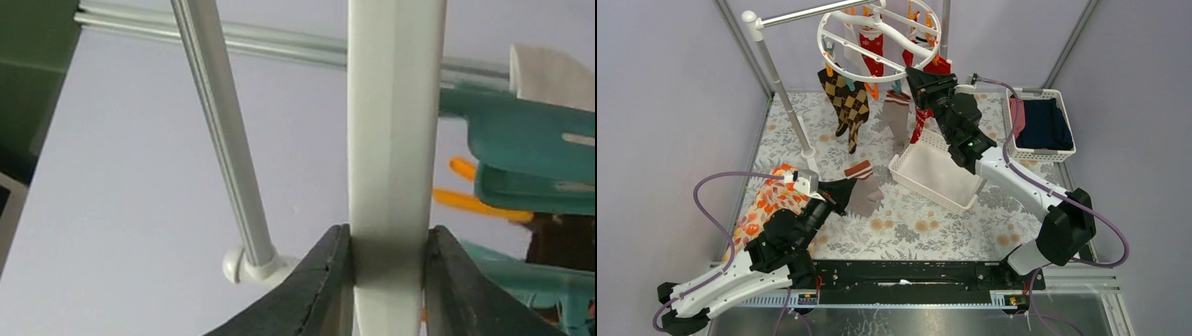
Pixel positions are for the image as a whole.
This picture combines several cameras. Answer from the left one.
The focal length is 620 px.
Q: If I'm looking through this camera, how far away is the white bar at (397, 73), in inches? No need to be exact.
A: 4 inches.
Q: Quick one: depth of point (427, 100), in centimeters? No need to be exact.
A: 12 centimeters.
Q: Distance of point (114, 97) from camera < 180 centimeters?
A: Yes.
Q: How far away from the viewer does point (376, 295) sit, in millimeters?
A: 135 millimeters.
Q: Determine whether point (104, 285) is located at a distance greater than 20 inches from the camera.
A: Yes.
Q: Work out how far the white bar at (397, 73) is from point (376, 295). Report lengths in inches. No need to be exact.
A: 2 inches.
